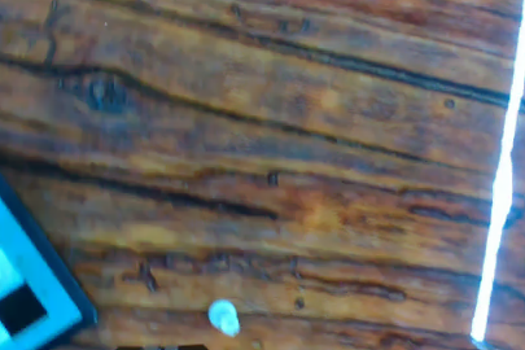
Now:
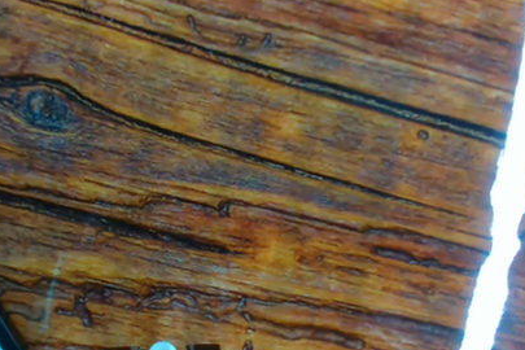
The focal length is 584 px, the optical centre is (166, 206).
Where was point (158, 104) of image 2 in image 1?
[209, 86]
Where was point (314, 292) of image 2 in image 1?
[357, 250]
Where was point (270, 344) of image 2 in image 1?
[319, 299]
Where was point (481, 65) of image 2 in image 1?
[498, 39]
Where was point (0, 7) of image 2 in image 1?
[62, 6]
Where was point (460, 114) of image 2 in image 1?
[482, 84]
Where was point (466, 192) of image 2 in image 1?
[490, 154]
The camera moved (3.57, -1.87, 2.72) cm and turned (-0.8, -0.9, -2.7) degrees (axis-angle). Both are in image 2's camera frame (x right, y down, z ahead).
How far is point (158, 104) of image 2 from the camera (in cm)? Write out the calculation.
Same point in image 1: (209, 86)
Lens distortion: small
Without the rotation = (209, 86) rotated by (0.8, 0.9, 2.7) degrees = (224, 80)
Disparity in x = 224 - 158 = 66 px
Pixels from centre = 224 - 166 = 58 px
Depth = (focal length · move right - pixels from centre · move ahead) / disparity = (584 · 3.57 - 58 · 2.72) / 66 = (2084.88 - 157.76) / 66 = 1927.12 / 66 = 29.2 cm
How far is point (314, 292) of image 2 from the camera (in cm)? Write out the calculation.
Same point in image 1: (357, 250)
Lens distortion: small
Without the rotation = (357, 250) rotated by (0.8, 0.9, 2.7) degrees = (365, 251)
Disparity in x = 365 - 314 = 51 px
Pixels from centre = 365 - 166 = 199 px
Depth = (focal length · move right - pixels from centre · move ahead) / disparity = (584 · 3.57 - 199 · 2.72) / 51 = (2084.88 - 541.28) / 51 = 1543.6 / 51 = 30.3 cm
